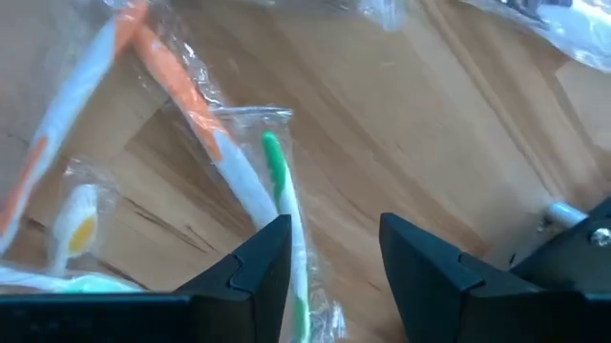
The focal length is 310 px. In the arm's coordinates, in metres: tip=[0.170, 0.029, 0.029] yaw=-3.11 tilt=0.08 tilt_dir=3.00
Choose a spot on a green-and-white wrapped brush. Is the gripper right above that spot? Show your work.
Green-and-white wrapped brush: pixel (284, 204)
Spot straight below the gripper: (327, 179)
Error right in the picture ≈ -0.021 m
Error up in the picture ≈ -0.010 m
Picture right, in the arm's axes = (cos(yaw), sin(yaw)) = (cos(-3.11), sin(-3.11)) = (-1.000, -0.032)
Picture up, in the arm's axes = (-sin(yaw), cos(yaw)) = (0.032, -1.000)
Move = error right × picture right + error up × picture up = -0.021 × (-1.000, -0.032) + (-0.010) × (0.032, -1.000) = (0.021, 0.011) m
New position = tip + move = (0.170, 0.029) + (0.021, 0.011) = (0.191, 0.040) m
Length of the move = √(0.021² + 0.011²) = 0.024 m
Lined up (within 0.02 m)? 0.024 ≥ 0.02, so no
